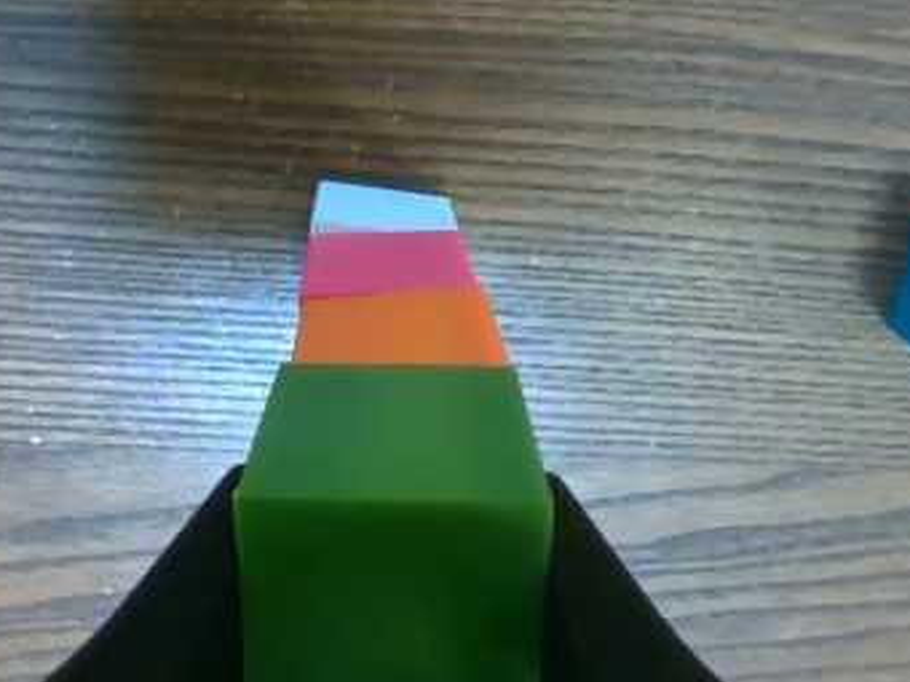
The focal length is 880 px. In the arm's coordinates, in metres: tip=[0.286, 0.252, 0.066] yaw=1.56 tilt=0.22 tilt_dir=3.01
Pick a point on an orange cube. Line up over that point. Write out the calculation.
Orange cube: at (394, 327)
Going straight down, the gripper lands at: (392, 521)
Error right in the image ≈ 0.000 m
Error up in the image ≈ 0.018 m
Image right, in the arm's axes = (cos(yaw), sin(yaw)) = (cos(1.56), sin(1.56)) = (0.011, 1.000)
Image up, in the arm's axes = (-sin(yaw), cos(yaw)) = (-1.000, 0.011)
Move = error right × image right + error up × image up = 0.000 × (0.011, 1.000) + 0.018 × (-1.000, 0.011) = (-0.018, 0.000) m
Target = tip + move = (0.286, 0.252) + (-0.018, 0.000) = (0.268, 0.252) m
Length of the move = √((-0.018)² + 0.000²) = 0.018 m
Lined up before the move (within 0.02 m)? 0.018 < 0.02, so yes
